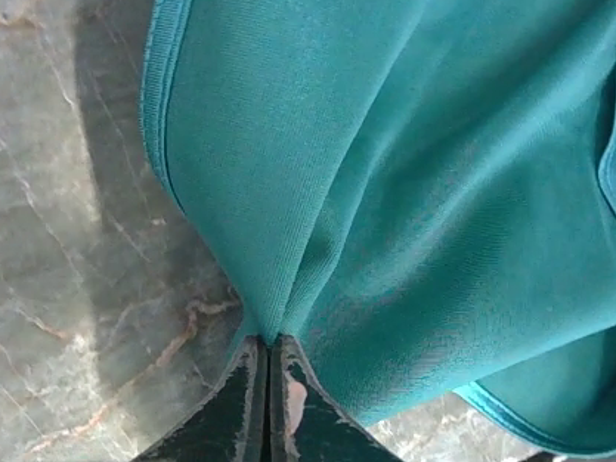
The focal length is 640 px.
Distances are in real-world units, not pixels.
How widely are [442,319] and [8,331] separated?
0.428ft

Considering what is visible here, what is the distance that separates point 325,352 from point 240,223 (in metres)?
0.059

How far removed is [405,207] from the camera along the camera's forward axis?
20.9 cm

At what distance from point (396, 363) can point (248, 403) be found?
11.0 cm

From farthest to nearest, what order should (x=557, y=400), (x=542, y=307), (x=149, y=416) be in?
(x=557, y=400) > (x=542, y=307) > (x=149, y=416)

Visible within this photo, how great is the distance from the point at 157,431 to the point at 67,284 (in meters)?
0.055

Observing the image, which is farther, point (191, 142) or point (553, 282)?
point (553, 282)

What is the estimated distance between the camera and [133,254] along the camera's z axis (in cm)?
17.3

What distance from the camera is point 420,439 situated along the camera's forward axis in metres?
0.255

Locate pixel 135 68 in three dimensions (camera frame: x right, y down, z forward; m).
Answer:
(-0.044, -0.041, 0.163)

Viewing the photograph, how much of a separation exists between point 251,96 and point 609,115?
0.166 m

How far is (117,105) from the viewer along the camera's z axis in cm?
16.3

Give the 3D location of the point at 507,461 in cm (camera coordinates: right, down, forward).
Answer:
(9.2, 10.6, 29.2)

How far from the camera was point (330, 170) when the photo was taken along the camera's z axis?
0.176 metres

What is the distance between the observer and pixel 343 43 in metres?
0.180

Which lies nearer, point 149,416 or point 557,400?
point 149,416

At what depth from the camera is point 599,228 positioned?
0.833 ft

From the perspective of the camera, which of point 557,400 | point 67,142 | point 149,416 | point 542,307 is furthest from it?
point 557,400

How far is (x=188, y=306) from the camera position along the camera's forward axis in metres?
0.185

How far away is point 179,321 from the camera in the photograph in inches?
7.28

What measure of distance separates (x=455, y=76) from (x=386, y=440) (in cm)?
13.6

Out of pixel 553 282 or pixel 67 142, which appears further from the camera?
pixel 553 282

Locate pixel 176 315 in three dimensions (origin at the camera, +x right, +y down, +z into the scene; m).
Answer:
(-0.039, 0.025, 0.184)
